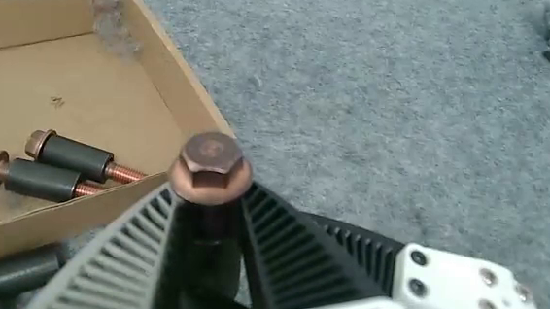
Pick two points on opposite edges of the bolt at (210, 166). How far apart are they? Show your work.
Physical span ≈ 1.8 cm
Edges: (210, 132), (210, 204)
Span in pixels = 204 - 132 = 72 px
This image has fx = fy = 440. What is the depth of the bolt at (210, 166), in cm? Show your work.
Depth = focal length × physical span / span in pixels = 440 × 1.8 / 72 = 11.0 cm
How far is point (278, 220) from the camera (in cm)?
9.8
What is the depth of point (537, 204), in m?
0.295
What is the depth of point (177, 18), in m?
0.360
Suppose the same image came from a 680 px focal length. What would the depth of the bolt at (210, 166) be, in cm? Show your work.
Depth = focal length × physical span / span in pixels = 680 × 1.8 / 72 = 17.0 cm
